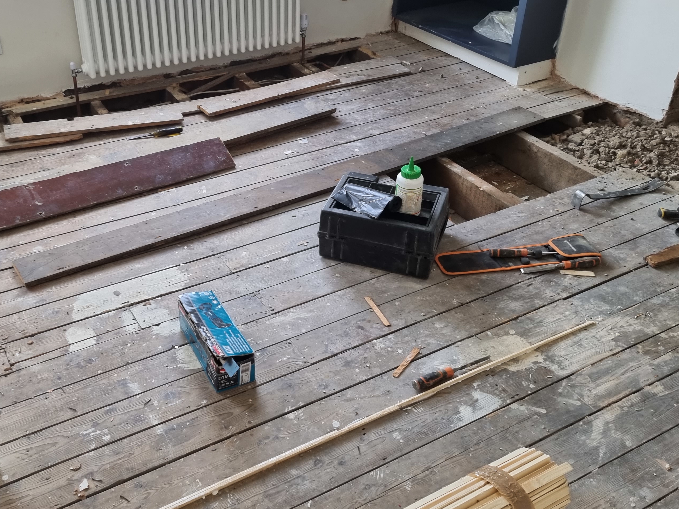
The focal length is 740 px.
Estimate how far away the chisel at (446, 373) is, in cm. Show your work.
Endpoints: (412, 387), (490, 356)
Real span ≈ 22.1 cm
Span in the image = √((490 - 412)² + (387 - 356)²) = 84 px
Distance from the camera = focal length · real span / span in the image = 740 · 22.1 / 84 = 194.7 cm
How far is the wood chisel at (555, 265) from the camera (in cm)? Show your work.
Endpoints: (520, 271), (592, 271)
Real span ≈ 22.9 cm
Span in the image = 592 - 520 = 72 px
Distance from the camera = focal length · real span / span in the image = 740 · 22.9 / 72 = 235.4 cm
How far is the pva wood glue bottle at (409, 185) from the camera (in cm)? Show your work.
Endpoints: (412, 156), (407, 213)
Real span ≈ 18.5 cm
Span in the image = √((412 - 407)² + (213 - 156)²) = 57 px
Distance from the camera = focal length · real span / span in the image = 740 · 18.5 / 57 = 240.2 cm
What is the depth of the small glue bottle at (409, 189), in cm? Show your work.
Endpoints: (412, 156), (407, 214)
Real span ≈ 18.5 cm
Span in the image = √((412 - 407)² + (214 - 156)²) = 58 px
Distance from the camera = focal length · real span / span in the image = 740 · 18.5 / 58 = 236.0 cm
